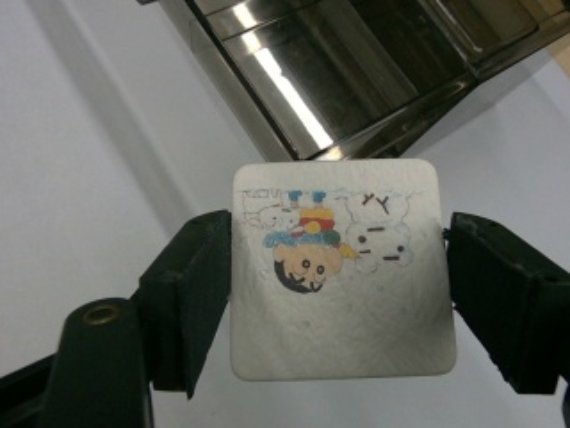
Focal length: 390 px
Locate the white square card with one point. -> column 339, row 268
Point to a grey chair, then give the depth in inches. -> I don't see any grey chair in this image.
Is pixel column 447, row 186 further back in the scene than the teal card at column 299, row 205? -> I can't spot any teal card.
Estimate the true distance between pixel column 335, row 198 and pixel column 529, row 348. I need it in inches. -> Roughly 2.0 inches
